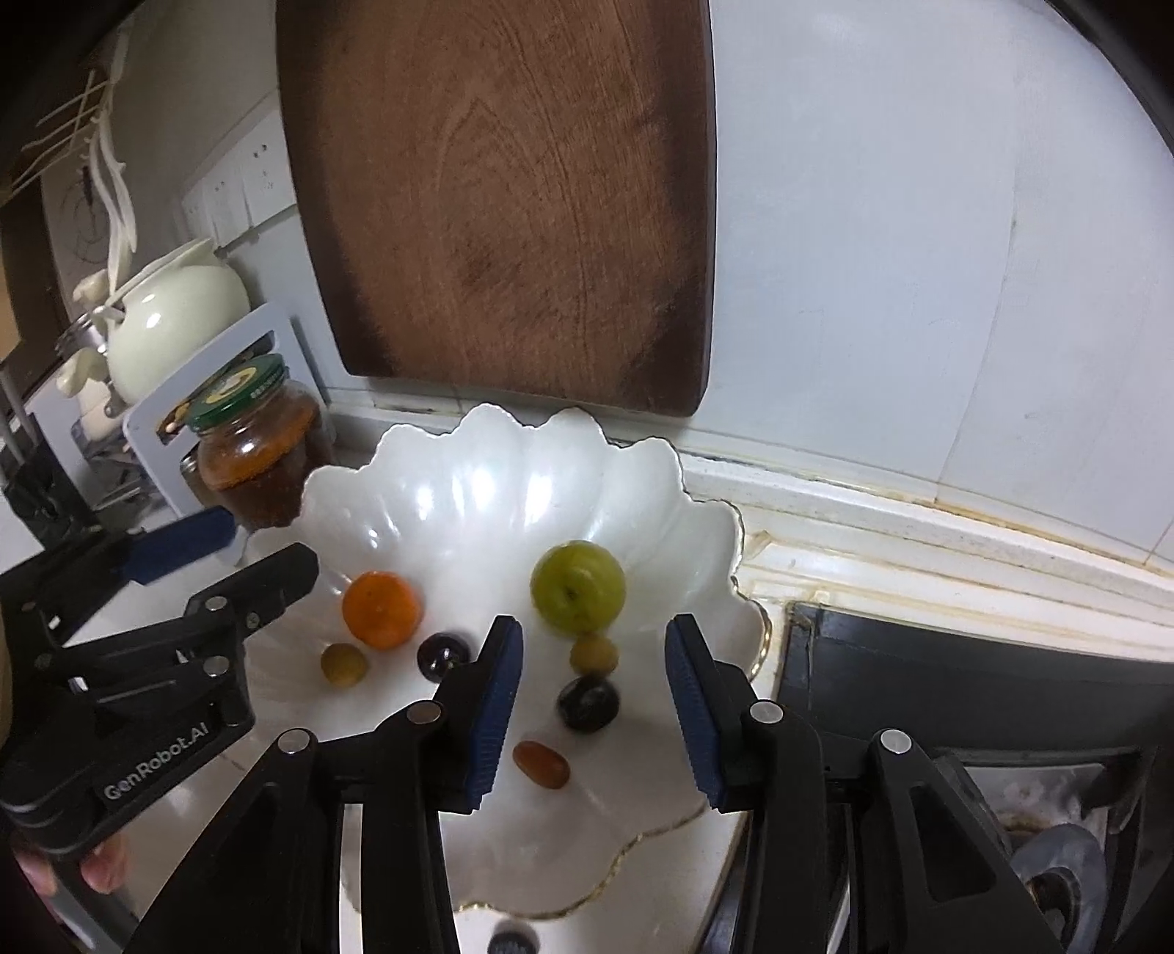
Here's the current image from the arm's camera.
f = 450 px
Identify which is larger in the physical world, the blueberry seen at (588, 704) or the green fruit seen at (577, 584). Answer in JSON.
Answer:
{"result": "green fruit"}
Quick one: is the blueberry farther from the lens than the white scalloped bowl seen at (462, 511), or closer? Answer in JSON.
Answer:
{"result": "closer"}
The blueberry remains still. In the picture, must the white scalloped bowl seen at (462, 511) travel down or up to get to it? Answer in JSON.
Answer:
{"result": "down"}
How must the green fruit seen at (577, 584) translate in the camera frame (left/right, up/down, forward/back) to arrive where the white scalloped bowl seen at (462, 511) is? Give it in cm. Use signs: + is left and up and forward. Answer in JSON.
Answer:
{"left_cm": 7.8, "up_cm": 3.3, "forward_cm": 7.9}
